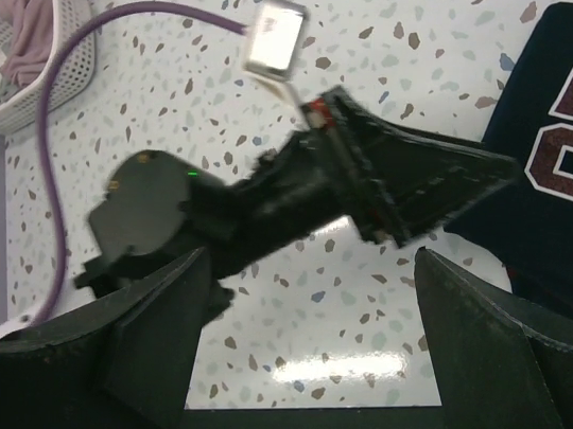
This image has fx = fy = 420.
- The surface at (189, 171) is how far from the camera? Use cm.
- 21.7 cm
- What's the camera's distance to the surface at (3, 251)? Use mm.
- 840 mm
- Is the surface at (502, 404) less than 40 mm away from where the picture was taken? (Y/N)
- N
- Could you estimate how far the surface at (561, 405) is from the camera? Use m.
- 0.059 m
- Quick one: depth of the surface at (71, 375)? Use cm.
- 6.8 cm
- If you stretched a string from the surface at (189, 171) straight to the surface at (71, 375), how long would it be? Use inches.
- 6.2 in
